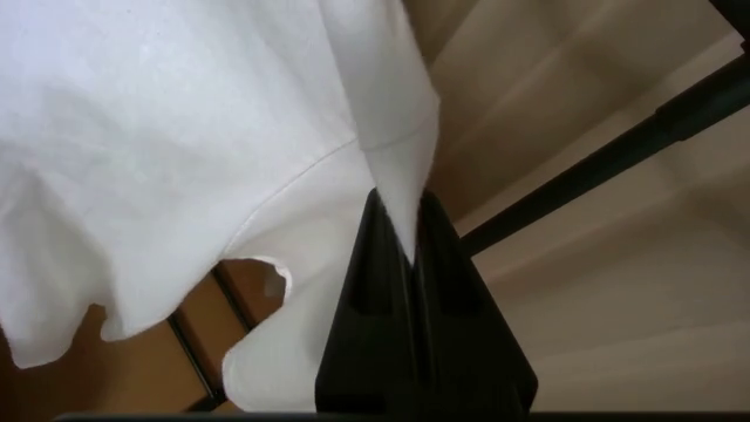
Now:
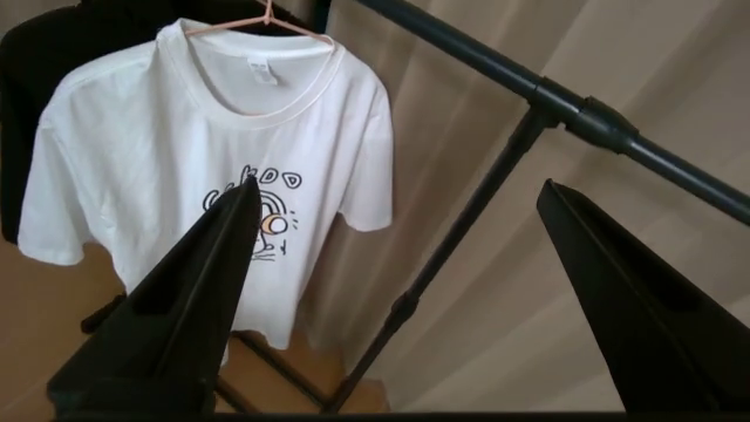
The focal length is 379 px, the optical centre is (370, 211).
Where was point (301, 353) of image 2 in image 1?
[262, 290]
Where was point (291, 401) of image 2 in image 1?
[233, 335]
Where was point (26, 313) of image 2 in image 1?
out of view
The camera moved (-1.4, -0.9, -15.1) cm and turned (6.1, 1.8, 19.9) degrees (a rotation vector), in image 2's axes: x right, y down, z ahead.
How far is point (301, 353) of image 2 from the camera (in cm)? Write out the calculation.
Same point in image 1: (262, 290)
Lens distortion: small
Without the rotation = (262, 290) rotated by (-6.1, -1.8, -19.9) degrees = (287, 369)
Shift in y = 369 − 353 = 16 px
Pixels from centre = 369 − 211 = 158 px
Depth = (focal length × move down − pixels from centre × move ahead) ÷ shift = (379 × (-0.9) − 158 × (-15.1)) ÷ 16 = (-341.1 − (-2385.8)) ÷ 16 = 2044.7 ÷ 16 = 127.8 cm
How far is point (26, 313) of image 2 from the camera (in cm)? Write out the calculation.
Same point in image 1: out of view, so can't triangulate
Depth ≈ 111.2 cm
